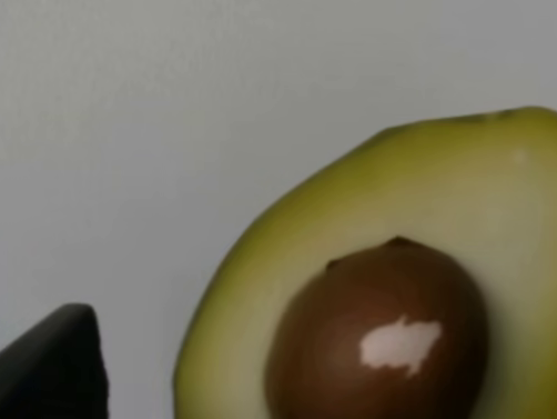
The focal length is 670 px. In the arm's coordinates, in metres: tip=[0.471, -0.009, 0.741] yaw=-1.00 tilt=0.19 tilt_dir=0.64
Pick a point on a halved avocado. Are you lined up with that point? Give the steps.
Halved avocado: pixel (437, 251)
Spot straight below the gripper: (348, 328)
Error right in the picture ≈ 0.016 m
Error up in the picture ≈ 0.015 m
Picture right, in the arm's axes = (cos(yaw), sin(yaw)) = (cos(-1.00), sin(-1.00)) = (0.540, -0.841)
Picture up, in the arm's axes = (-sin(yaw), cos(yaw)) = (0.841, 0.540)
Move = error right × picture right + error up × picture up = 0.016 × (0.540, -0.841) + 0.015 × (0.841, 0.540) = (0.021, -0.005) m
Target = tip + move = (0.471, -0.009) + (0.021, -0.005) = (0.492, -0.014) m
Length of the move = √(0.021² + (-0.005)²) = 0.022 m
Lined up (within 0.02 m)? 0.022 ≥ 0.02, so no
